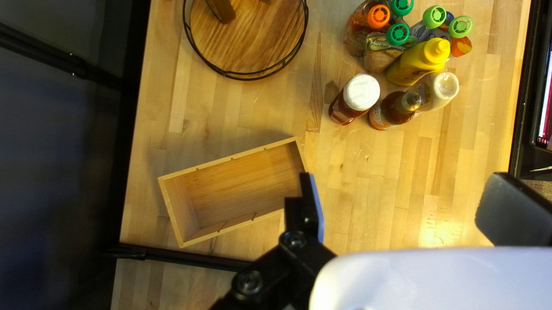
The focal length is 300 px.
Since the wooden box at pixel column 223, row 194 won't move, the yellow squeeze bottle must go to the left in the image to meet it.
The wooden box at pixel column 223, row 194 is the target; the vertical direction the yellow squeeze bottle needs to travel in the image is down.
